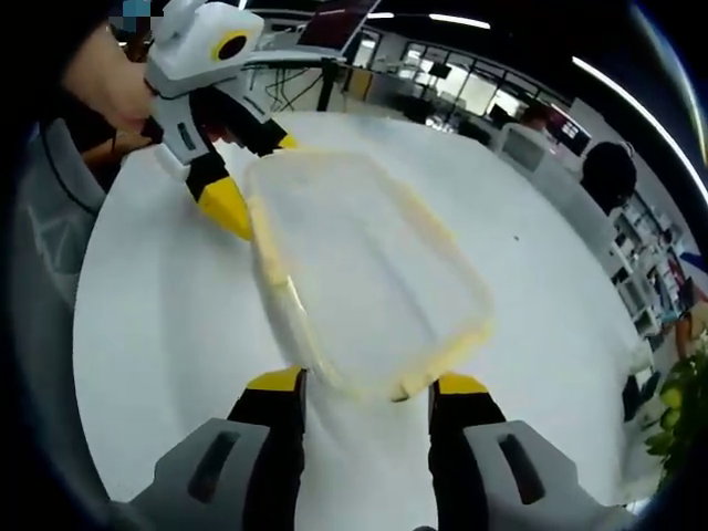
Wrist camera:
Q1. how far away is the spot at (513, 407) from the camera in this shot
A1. about 148 mm

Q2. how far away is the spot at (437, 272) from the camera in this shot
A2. about 222 mm

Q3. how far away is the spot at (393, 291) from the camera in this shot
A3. about 193 mm

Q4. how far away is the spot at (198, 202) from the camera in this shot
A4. about 117 mm

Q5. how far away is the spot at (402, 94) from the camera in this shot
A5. about 3788 mm

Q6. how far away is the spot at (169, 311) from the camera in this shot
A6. about 126 mm

